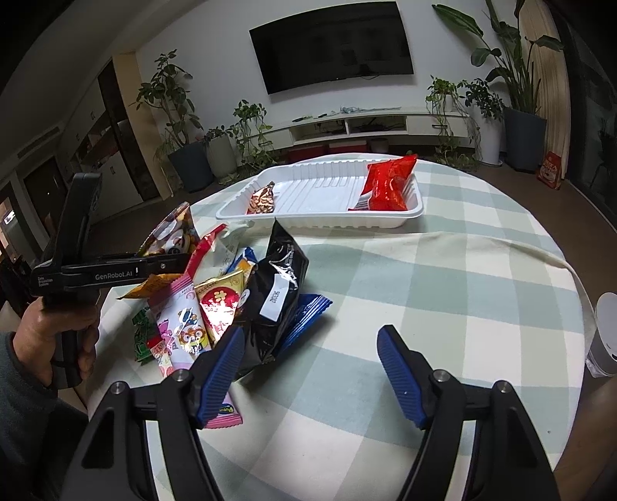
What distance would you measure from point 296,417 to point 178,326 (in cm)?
10.6

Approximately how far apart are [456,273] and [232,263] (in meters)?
0.230

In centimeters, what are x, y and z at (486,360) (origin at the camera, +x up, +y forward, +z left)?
(-6.7, 12.4, -12.6)

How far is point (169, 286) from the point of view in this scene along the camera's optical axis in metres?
0.167

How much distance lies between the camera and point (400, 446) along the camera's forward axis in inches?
4.00

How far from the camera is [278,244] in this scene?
7.65 inches

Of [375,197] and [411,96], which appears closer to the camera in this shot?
[375,197]

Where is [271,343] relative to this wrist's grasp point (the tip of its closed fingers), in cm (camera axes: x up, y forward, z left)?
(-1.3, 1.6, 2.6)

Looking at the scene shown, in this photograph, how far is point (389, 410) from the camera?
4.79 inches

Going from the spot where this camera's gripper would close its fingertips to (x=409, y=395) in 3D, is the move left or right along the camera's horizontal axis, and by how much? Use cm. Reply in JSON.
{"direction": "right", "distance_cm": 3.5}

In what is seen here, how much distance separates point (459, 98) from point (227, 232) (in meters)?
2.121

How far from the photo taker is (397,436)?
10.7 cm

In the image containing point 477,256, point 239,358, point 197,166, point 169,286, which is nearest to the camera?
point 239,358

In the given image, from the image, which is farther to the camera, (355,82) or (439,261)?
(355,82)

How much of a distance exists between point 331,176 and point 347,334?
1.051 ft

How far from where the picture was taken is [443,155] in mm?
1521

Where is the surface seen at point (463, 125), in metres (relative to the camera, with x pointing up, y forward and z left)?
(1.099, 1.311, -1.202)

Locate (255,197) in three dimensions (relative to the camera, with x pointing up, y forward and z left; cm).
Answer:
(11.2, 36.8, 9.0)

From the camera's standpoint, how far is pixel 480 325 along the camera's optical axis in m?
0.146

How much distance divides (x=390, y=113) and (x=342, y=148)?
0.547 meters

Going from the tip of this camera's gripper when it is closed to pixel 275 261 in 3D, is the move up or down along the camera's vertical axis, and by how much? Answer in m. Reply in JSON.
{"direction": "up", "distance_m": 0.040}

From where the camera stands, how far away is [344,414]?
0.416 feet

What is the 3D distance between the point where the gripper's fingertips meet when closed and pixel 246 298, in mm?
54

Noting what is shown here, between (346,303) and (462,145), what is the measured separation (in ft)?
6.747

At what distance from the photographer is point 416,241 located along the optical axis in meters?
0.227

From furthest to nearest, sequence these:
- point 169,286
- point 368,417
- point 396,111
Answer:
1. point 396,111
2. point 169,286
3. point 368,417

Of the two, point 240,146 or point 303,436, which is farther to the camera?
point 240,146
